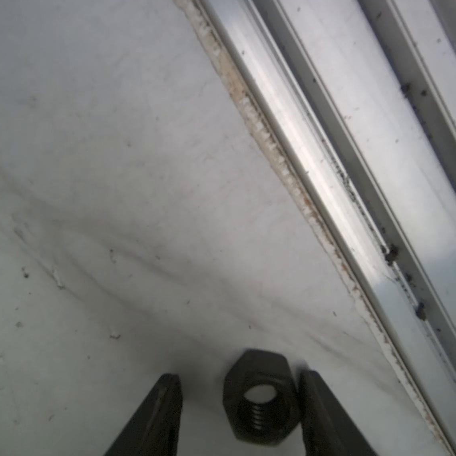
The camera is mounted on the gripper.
The real width of the black nut @ (x=263, y=411) is roughly 0.023 m.
